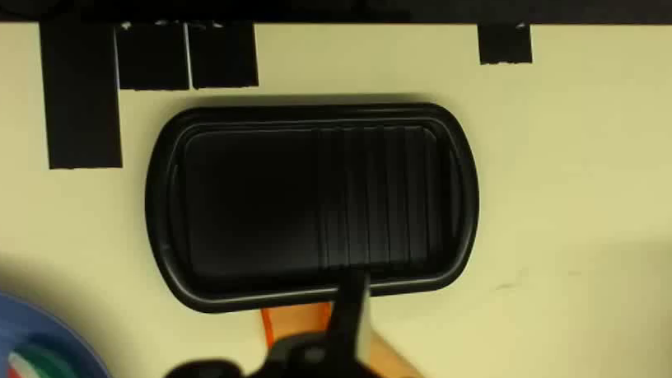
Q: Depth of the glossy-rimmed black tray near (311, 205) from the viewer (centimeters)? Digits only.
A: 49.5
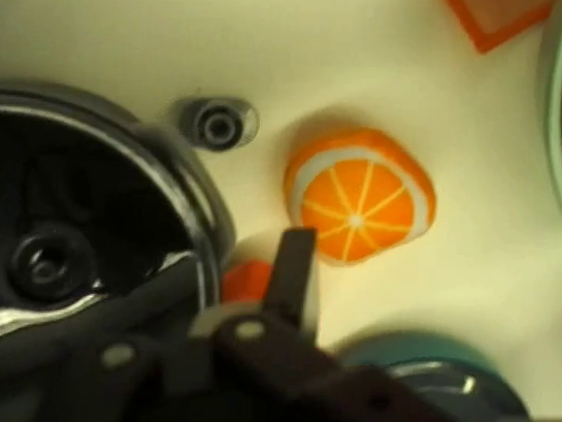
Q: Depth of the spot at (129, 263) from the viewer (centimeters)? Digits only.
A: 22.3
